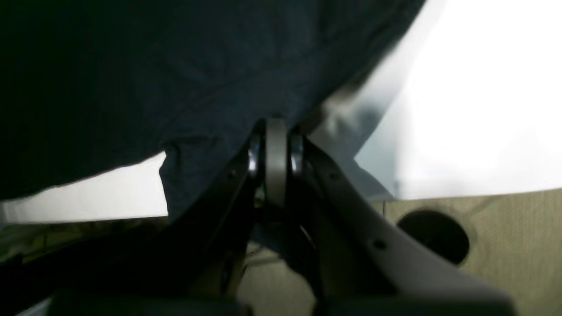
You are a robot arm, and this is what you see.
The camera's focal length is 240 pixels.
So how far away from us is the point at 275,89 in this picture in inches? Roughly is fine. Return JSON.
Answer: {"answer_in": 6}
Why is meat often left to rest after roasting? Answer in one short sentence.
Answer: Resting helps the meat keep its juices when it is cut.
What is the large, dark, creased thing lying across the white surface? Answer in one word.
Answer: Cloth
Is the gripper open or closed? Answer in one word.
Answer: Closed
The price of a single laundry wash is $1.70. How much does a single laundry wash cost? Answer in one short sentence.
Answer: A single laundry wash costs $1.70.
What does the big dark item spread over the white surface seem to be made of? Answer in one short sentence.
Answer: It seems to be made of soft fabric.
